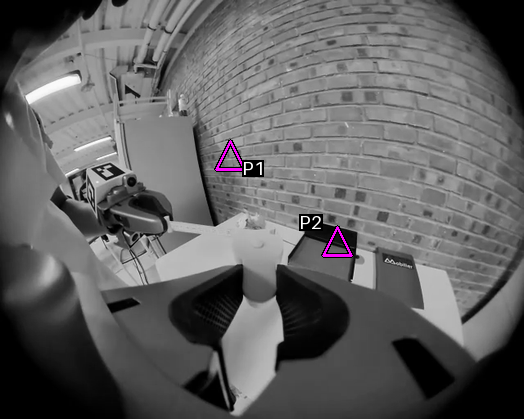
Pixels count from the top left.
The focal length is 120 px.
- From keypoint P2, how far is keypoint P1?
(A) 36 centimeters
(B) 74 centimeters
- B
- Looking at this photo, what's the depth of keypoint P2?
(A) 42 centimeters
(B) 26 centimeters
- A
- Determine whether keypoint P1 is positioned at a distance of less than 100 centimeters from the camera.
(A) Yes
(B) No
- A
